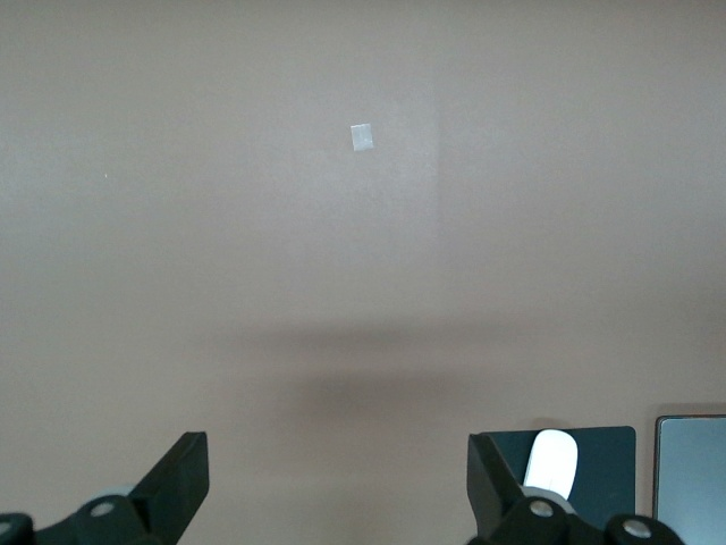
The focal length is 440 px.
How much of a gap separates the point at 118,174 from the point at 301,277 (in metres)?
0.26

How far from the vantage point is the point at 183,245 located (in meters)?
0.55

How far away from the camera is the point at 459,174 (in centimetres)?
53.3

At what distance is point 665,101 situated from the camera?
51.4 cm

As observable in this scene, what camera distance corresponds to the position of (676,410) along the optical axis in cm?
55.3

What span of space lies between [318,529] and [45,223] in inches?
21.08

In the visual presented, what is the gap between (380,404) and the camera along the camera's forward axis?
0.57 m

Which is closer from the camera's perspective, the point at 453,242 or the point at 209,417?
the point at 453,242

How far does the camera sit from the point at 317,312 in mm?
557

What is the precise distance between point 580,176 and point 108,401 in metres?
0.67

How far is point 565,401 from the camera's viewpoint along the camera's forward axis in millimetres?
558

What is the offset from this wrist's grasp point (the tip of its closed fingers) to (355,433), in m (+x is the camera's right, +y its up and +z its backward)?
(-0.004, -0.140, -0.408)

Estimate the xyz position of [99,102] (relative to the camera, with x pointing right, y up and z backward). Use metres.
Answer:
(-0.330, 0.215, -0.537)

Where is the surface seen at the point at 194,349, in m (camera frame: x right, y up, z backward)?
(-0.223, -0.093, -0.568)

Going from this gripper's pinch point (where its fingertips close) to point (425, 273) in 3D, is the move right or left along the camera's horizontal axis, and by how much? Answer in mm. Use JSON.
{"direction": "right", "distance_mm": 84}

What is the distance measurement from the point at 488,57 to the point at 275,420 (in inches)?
20.57

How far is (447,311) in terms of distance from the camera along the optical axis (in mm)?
551

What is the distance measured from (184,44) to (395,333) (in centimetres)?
43.6

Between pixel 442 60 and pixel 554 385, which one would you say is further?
pixel 554 385

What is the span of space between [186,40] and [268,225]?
0.24 metres

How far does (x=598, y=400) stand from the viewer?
55.6cm

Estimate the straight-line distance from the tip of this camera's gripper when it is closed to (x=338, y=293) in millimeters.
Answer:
392

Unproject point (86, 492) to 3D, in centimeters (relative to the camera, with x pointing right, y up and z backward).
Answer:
(-38.2, -29.3, -59.4)

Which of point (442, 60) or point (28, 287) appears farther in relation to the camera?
point (28, 287)

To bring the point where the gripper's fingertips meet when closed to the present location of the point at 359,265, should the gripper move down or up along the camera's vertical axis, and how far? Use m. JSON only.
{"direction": "up", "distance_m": 0.078}
